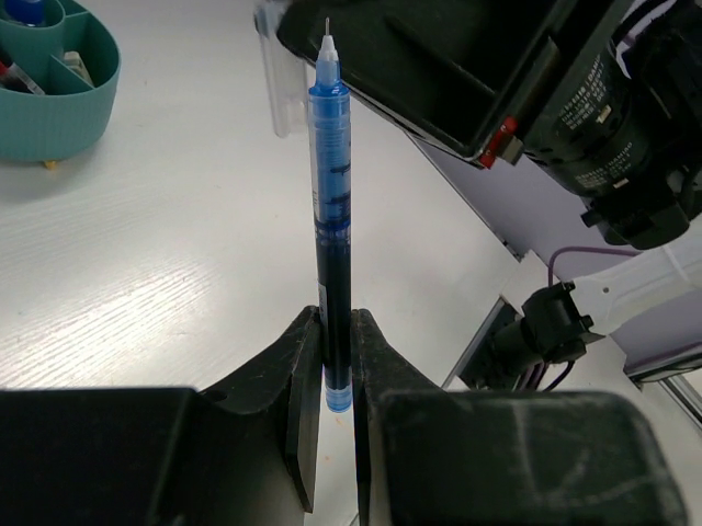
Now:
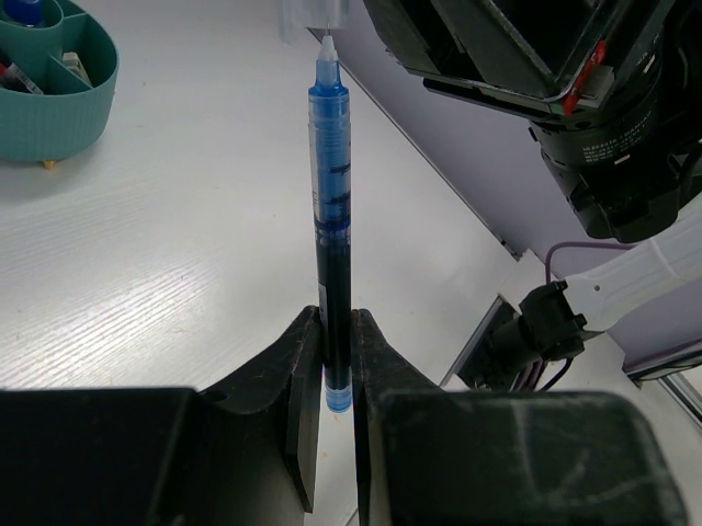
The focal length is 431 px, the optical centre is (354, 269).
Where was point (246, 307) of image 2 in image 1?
[248, 309]
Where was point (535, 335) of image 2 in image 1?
[537, 337]
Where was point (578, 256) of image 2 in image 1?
[583, 261]
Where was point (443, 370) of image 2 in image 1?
[445, 373]
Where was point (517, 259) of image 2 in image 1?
[519, 259]
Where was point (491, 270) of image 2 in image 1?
[493, 271]
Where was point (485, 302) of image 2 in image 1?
[487, 304]
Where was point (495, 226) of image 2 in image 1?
[497, 226]
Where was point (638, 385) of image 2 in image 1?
[639, 386]
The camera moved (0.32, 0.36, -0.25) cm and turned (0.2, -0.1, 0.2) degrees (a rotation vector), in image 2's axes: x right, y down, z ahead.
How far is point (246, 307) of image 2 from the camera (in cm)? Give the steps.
Same point in image 1: (248, 309)
Lens distortion: small
Corrected for the turn = (248, 309) rotated by (-0.2, 0.1, -0.2) degrees = (249, 311)
Parallax in y = 311 - 307 = 4 px, too small to triangulate
Estimated depth: about 43.2 cm
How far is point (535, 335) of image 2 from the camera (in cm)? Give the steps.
Same point in image 1: (537, 337)
Lens distortion: small
Corrected for the turn = (537, 337) rotated by (-0.2, 0.1, -0.2) degrees = (538, 338)
Parallax in x = 538 - 535 = 3 px, too small to triangulate
Estimated depth: about 53.0 cm
